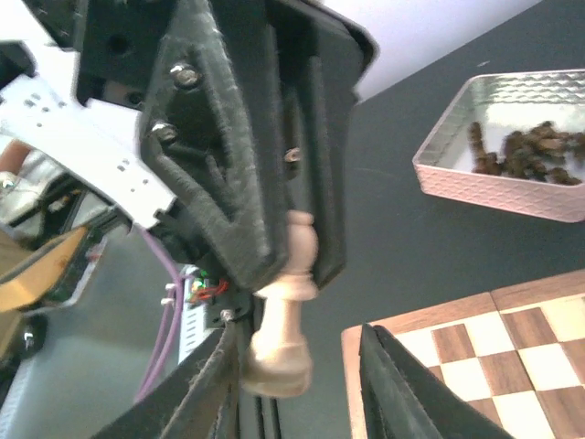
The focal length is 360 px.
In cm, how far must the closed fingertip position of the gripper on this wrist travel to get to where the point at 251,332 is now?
36.8

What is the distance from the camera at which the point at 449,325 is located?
314 mm

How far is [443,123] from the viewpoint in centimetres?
45.7

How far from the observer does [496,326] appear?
29.5 cm

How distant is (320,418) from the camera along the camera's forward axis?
33.8 centimetres

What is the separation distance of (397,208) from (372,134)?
0.18 metres

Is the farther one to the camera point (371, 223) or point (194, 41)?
point (371, 223)

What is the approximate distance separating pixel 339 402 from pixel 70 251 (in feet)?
2.09

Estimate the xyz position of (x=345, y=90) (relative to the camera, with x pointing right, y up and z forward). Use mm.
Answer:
(17, 39, 106)

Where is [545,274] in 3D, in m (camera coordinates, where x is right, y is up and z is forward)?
(0.235, -0.050, 0.325)

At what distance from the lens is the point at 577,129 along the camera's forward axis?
40.6 cm

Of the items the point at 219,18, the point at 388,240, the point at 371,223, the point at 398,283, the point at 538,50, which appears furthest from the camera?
the point at 538,50

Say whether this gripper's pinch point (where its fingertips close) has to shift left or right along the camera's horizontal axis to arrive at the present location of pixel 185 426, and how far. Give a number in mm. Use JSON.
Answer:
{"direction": "left", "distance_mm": 19}

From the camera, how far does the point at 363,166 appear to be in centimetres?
54.9

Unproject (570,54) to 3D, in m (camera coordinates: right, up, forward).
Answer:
(0.392, 0.231, 0.493)

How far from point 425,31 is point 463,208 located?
17.33 inches

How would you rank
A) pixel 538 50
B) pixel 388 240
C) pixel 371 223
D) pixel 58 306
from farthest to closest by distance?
pixel 58 306, pixel 538 50, pixel 371 223, pixel 388 240

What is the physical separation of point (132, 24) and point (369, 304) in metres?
0.35

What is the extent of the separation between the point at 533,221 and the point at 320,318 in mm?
246

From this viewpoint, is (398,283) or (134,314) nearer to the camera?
(398,283)

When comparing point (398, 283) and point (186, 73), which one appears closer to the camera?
point (186, 73)

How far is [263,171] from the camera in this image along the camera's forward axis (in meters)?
0.08

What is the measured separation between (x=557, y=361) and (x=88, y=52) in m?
0.34

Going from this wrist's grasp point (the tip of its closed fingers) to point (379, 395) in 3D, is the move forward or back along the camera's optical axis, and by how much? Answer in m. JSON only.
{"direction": "back", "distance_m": 0.020}

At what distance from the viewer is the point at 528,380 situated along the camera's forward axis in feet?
0.86

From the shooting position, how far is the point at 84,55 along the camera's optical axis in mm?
119

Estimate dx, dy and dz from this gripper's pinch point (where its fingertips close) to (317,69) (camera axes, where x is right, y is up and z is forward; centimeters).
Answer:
(0.6, 7.7, 0.8)
